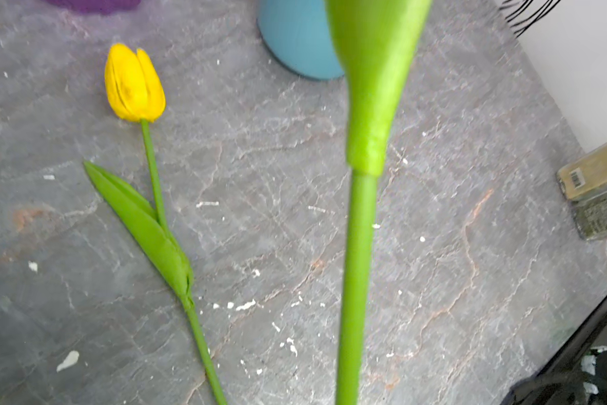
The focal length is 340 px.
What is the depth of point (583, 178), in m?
0.42
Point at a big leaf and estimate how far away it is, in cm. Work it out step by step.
Position in the image: (126, 202)
Edge pixels: (102, 168), (190, 286)
Span in pixels = √((190 − 102)² + (286 − 168)²) = 147 px
Physical span ≈ 9.3 cm
Distance from the camera = focal length × physical span / span in pixels = 340 × 9.3 / 147 = 21.5 cm
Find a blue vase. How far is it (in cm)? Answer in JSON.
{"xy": [294, 29], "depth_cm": 28.3}
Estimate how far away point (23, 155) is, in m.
0.21
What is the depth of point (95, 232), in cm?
21.3
